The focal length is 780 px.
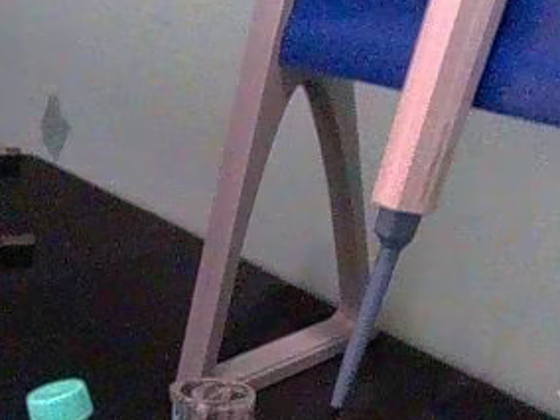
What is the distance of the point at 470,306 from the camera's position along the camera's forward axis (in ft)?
1.693

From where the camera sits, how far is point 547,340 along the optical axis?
1.574 feet

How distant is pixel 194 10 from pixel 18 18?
32.8 cm

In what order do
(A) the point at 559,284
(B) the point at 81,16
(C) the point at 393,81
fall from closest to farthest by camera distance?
(C) the point at 393,81 < (A) the point at 559,284 < (B) the point at 81,16

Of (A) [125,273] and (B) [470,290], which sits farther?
(A) [125,273]

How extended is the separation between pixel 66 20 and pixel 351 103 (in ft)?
1.513

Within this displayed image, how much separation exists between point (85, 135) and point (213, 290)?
0.455m

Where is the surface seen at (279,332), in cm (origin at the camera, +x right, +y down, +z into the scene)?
(-0.1, 8.9, 56.0)

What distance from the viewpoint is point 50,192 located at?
82.0cm

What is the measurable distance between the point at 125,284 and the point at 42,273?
74 mm

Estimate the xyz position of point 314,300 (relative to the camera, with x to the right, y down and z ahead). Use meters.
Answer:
(0.026, 0.071, 0.607)

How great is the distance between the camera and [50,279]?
62.2 cm

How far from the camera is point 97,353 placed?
52.0 centimetres

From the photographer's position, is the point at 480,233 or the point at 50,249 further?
the point at 50,249

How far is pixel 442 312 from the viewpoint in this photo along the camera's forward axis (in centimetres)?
53.2

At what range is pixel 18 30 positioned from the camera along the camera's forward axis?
35.55 inches

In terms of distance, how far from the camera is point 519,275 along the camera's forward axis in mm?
485

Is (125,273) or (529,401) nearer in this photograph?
(529,401)

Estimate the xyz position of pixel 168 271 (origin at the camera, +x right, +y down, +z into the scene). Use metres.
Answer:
(-0.094, 0.052, 0.650)

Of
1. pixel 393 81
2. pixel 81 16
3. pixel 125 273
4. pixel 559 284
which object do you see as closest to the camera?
pixel 393 81

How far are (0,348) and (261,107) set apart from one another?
0.255 metres

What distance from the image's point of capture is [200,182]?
713 millimetres

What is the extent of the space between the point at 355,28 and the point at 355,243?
0.171 m
